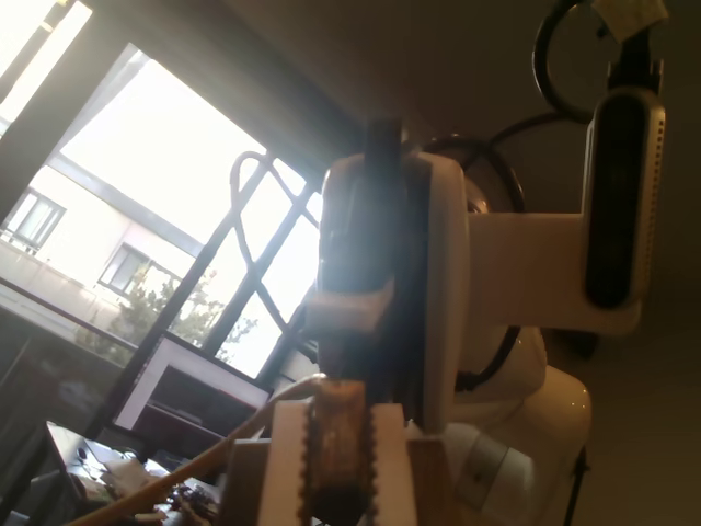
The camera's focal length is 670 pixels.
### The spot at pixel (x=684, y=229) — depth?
230.8 cm

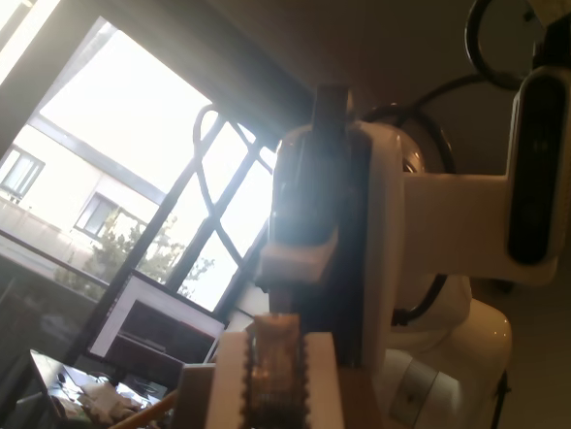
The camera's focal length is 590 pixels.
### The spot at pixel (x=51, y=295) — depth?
281.0 cm

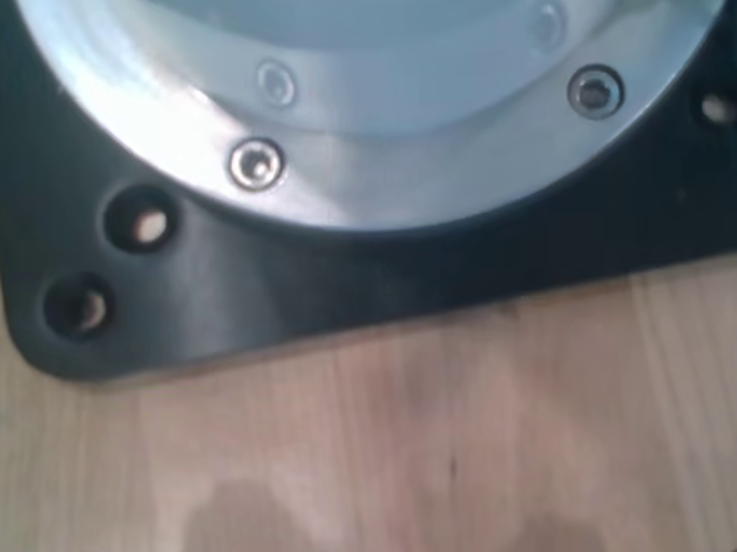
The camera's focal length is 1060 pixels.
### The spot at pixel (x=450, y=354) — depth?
17.4 cm

